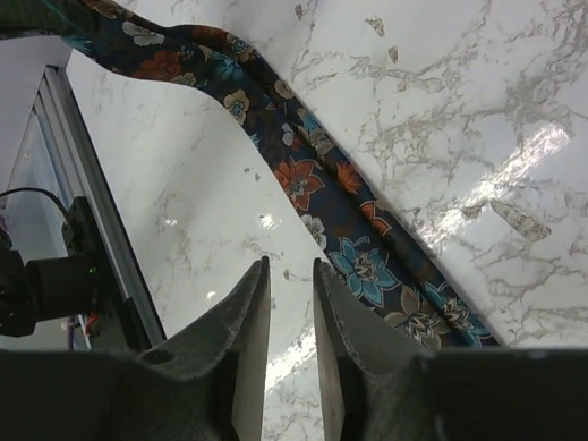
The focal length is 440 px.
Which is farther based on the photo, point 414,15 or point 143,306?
point 143,306

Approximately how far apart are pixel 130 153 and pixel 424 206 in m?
0.316

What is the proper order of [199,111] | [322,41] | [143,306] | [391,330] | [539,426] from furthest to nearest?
[143,306] > [199,111] > [322,41] > [391,330] > [539,426]

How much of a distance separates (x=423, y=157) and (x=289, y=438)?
202 millimetres

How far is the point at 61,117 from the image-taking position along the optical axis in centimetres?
55.8

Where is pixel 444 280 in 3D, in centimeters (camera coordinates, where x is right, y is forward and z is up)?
(7.1, 21.0, -2.8)

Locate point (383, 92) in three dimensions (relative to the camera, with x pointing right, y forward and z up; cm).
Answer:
(4.8, 23.6, 6.9)

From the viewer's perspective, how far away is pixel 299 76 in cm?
27.6

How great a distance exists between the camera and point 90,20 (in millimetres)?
224

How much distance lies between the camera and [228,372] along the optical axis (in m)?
0.080

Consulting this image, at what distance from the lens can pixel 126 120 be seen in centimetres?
44.0

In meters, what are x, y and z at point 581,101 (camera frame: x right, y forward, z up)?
(0.115, 0.173, 0.048)

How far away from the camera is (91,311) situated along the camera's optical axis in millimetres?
466

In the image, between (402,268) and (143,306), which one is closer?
(402,268)

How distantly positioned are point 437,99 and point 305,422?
210 mm

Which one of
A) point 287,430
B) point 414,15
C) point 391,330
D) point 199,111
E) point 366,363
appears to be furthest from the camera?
point 199,111

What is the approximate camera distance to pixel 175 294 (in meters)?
0.387

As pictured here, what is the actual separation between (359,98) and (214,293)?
0.188m

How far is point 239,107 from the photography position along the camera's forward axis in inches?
11.53

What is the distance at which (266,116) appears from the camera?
0.279 meters

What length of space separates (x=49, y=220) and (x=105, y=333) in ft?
0.740

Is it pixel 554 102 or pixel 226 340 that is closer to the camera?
pixel 226 340

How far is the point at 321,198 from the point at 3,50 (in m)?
0.530
